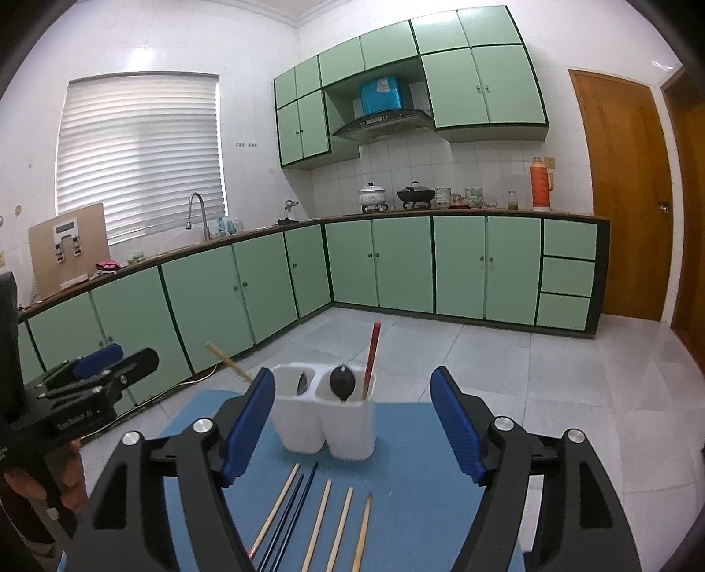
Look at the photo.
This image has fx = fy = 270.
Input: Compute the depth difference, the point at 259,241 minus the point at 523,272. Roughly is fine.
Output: Around 0.3 m.
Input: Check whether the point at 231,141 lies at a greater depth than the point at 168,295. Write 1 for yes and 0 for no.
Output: 1
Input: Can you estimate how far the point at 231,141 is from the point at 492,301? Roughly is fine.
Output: Around 2.4 m.
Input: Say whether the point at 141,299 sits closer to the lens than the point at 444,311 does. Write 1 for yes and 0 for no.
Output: 1
